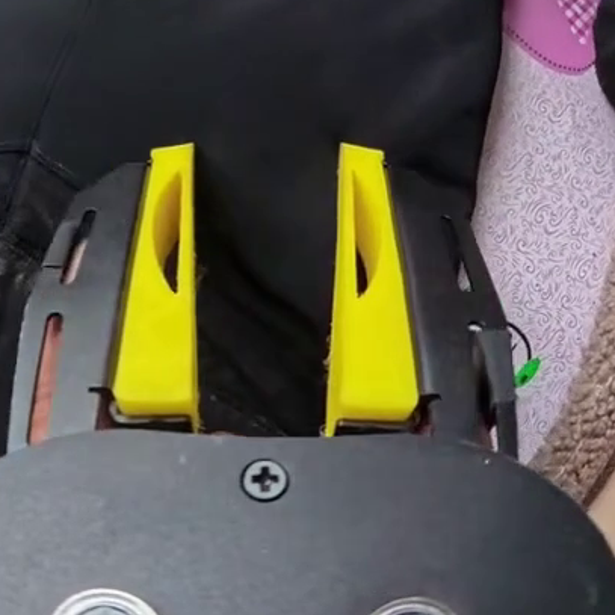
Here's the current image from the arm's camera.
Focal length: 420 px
Compute the depth of pixel (562, 71) in camera coordinates. -> 212 millimeters
pixel (142, 399) vs pixel (309, 349), which is further away -> pixel (309, 349)
Depth ordering question: pixel (241, 35) in front of pixel (520, 244) relative to the camera? (Y/N) -> Y
How far does pixel (599, 38) lie from the point of view of this shot? -> 173 millimeters
